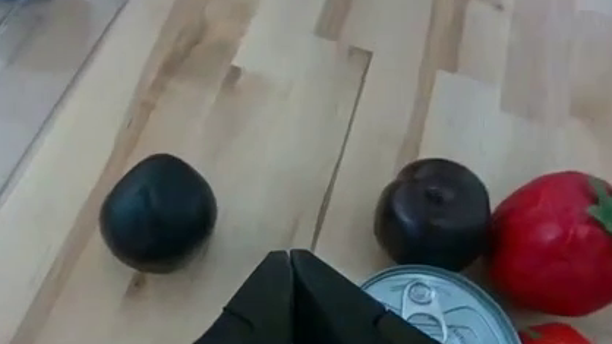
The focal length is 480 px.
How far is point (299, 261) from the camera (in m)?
0.098
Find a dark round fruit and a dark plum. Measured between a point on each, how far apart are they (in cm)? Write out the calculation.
Dark round fruit: at (157, 211), depth ≈ 21.5 cm
Dark plum: at (432, 214), depth ≈ 22.0 cm
Gap across the image ≈ 12.7 cm
Depth gap = 22.0 - 21.5 = 0.5 cm
Total distance = √(gap across the image² + depth gap²) = √(12.7² + 0.5²) = 12.7 cm
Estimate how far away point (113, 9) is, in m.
0.337
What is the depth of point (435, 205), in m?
0.221
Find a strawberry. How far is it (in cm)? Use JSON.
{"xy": [567, 245], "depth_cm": 20.4}
